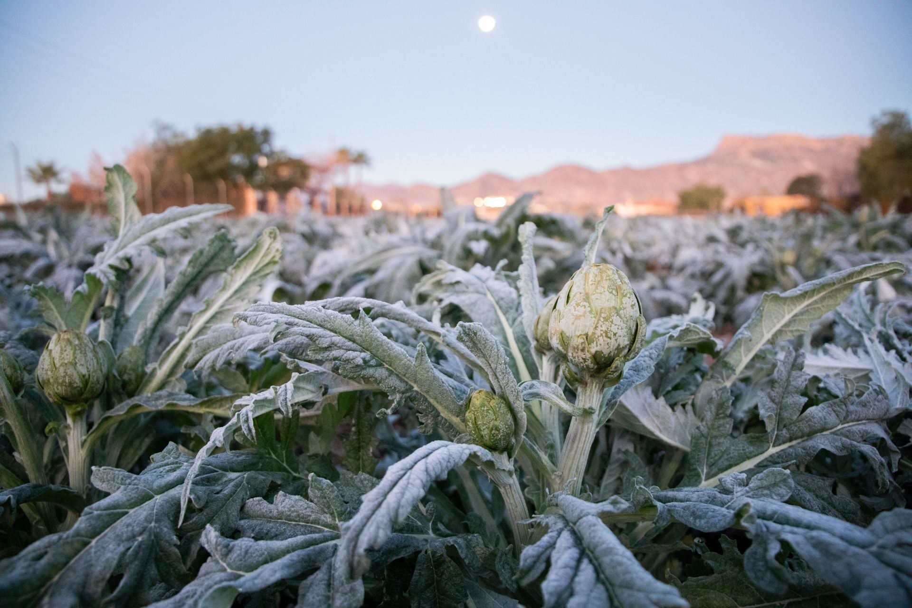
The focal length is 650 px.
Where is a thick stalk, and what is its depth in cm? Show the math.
Position in the image: (581, 435)
Opposite edges: (568, 490), (593, 378)
Size in the image = √((593 - 568)² + (490 - 378)²) = 115 px
Actual size ≈ 10.3 cm
Distance from the camera = focal length · actual size / size in the image = 650 · 10.3 / 115 = 58.2 cm
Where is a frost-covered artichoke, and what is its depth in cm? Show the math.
Position in the image: (597, 322)
Opposite edges: (595, 376), (598, 263)
Size in the image = √((598 - 595)² + (376 - 263)²) = 113 px
Actual size ≈ 9.1 cm
Distance from the camera = focal length · actual size / size in the image = 650 · 9.1 / 113 = 52.3 cm
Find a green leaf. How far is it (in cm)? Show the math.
Position in the image: (364, 356)
Opposite edges: (251, 306), (464, 406)
Size in the image = √((464 - 251)² + (406 - 306)²) = 235 px
Actual size ≈ 20.2 cm
Distance from the camera = focal length · actual size / size in the image = 650 · 20.2 / 235 = 55.9 cm
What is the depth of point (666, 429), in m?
0.686
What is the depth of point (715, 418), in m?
0.646
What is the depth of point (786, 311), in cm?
71.2
